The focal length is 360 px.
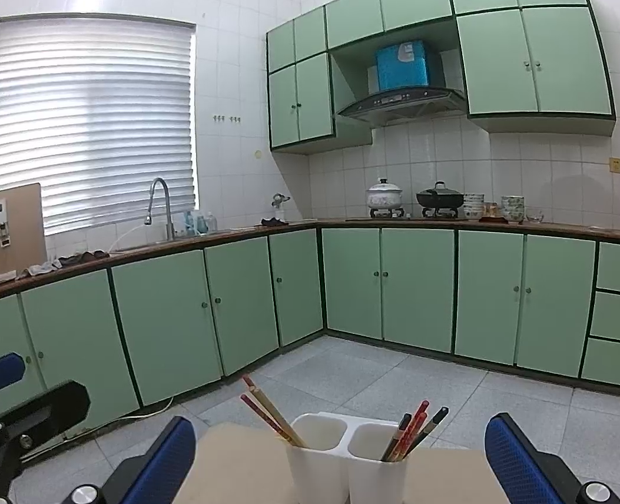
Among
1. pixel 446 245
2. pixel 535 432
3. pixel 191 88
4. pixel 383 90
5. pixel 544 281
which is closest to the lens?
pixel 535 432

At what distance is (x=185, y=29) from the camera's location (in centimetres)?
214.1

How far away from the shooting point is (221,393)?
1.742 meters

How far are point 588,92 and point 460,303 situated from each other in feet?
4.390

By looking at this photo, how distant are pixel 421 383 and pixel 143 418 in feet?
4.655

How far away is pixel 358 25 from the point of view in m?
2.063

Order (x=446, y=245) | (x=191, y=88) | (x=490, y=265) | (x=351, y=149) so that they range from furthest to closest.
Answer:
1. (x=351, y=149)
2. (x=191, y=88)
3. (x=446, y=245)
4. (x=490, y=265)

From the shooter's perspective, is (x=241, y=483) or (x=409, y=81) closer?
(x=241, y=483)

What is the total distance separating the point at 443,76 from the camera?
7.120 ft

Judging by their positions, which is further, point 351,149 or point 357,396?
point 351,149

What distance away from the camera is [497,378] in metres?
1.607

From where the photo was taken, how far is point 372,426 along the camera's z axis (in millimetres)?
403

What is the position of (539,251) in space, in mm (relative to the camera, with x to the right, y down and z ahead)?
(1076, -41, 1468)

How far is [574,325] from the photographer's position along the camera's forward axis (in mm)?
1366

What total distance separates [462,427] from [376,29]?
90.22 inches

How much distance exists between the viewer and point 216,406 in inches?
63.20

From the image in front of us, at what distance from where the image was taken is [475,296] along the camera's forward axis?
1729 millimetres

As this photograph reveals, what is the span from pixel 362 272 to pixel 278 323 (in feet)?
1.976

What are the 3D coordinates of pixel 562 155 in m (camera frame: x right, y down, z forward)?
(1.483, -0.659, 1.744)

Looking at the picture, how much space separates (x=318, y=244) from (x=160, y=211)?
3.475 ft

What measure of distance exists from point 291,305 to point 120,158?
4.647 feet

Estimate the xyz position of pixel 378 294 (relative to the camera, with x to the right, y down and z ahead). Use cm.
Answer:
(41.4, 25.6, 216.2)

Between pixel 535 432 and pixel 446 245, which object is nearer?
pixel 535 432
